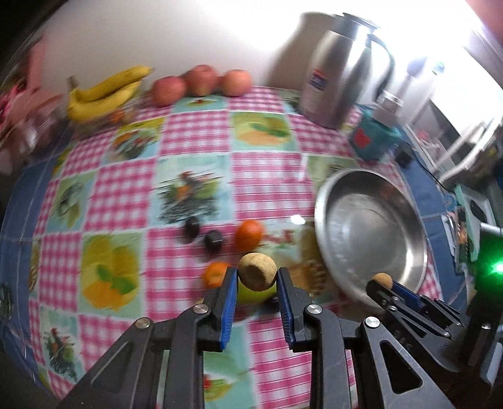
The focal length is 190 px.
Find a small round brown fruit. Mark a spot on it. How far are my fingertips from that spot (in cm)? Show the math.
Where the fingertips would meet: at (254, 272), depth ≈ 13.1 cm
Small round brown fruit: at (257, 271), depth ≈ 11.2 cm
Forward = object depth - fingertip depth = 11.2 - 13.1 = -1.9 cm
Right of the fingertips ≈ 0.2 cm
Down from the fingertips ≈ -0.5 cm
Straight-line distance = sqrt(forward^2 + right^2 + down^2) = sqrt((-1.9)^2 + 0.2^2 + (-0.5)^2) = 2.0 cm
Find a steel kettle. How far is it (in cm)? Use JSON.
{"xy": [339, 72], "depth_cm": 25.3}
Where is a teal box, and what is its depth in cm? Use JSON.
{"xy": [373, 142], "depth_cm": 29.7}
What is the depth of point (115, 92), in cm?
25.8
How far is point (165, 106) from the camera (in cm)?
33.9
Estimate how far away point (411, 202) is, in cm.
31.9
